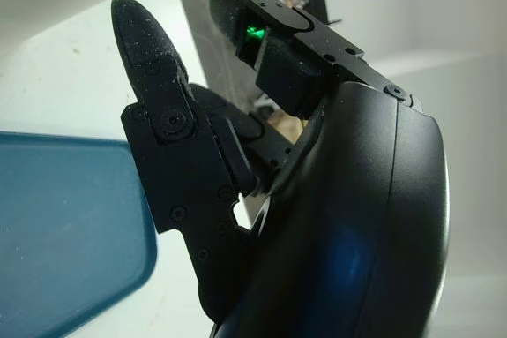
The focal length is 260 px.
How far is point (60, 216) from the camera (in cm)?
23.5
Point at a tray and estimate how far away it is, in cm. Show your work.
Location: (48, 236)
Edge pixels: (71, 138), (71, 330)
Size in pixels = 330 - 138 = 192 px
Physical size ~ 17.0 cm
Distance from the camera = focal length * physical size / size in pixels = 260 * 17.0 / 192 = 23.0 cm
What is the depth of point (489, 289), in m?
2.713
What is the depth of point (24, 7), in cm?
13.3
